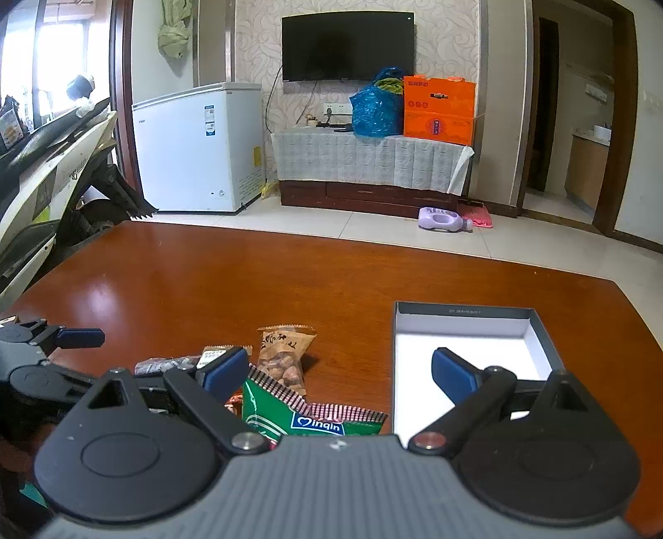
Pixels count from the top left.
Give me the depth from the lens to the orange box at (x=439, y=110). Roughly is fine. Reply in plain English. The depth is 1.5 meters.
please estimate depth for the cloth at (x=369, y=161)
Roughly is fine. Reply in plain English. I'd say 1.7 meters.
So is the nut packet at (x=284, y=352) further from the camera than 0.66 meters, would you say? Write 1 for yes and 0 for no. 0
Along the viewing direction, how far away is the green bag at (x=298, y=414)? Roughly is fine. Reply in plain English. 0.2 meters from the camera.
